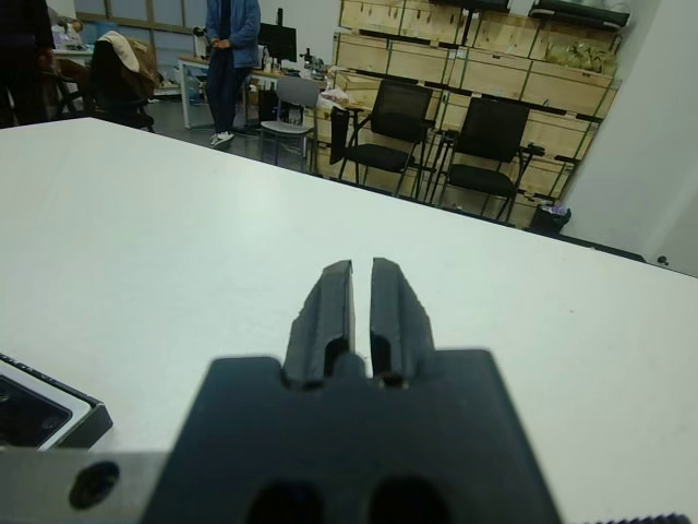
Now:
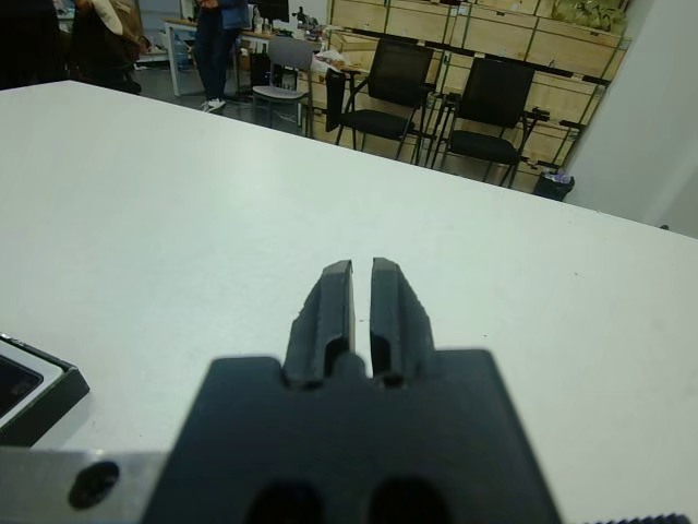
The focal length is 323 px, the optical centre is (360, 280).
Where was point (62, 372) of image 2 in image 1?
[90, 408]
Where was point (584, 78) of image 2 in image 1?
[577, 116]
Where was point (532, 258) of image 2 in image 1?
[531, 294]
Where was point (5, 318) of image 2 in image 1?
[31, 352]
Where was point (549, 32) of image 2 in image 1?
[542, 73]
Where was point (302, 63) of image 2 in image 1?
[308, 101]
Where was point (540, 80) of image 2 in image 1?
[535, 118]
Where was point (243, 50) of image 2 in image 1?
[252, 87]
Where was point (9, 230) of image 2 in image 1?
[33, 265]
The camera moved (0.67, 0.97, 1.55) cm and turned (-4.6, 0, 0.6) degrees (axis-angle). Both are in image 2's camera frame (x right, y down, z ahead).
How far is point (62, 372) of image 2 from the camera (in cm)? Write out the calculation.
In image 1: (90, 408)
Lens distortion: small
Corrected for the turn = (90, 408) rotated by (4.6, 0, -0.6) degrees = (99, 382)
Parallax in x = 99 - 62 = 37 px
Pixels from centre = 99 - 360 = -261 px
Depth = (focal length · move right - pixels from centre · move ahead) / parallax = (323 · 0.67 - (-261) · 1.55) / 37 = (216.41 - (-404.55)) / 37 = 620.96 / 37 = 16.8 cm
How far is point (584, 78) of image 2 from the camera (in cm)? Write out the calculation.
In image 1: (577, 116)
Lens distortion: small
Corrected for the turn = (577, 116) rotated by (4.6, 0, -0.6) degrees = (585, 79)
Parallax in x = 585 - 584 = 1 px, too small to triangulate
Depth by eye ≈ 219.7 cm
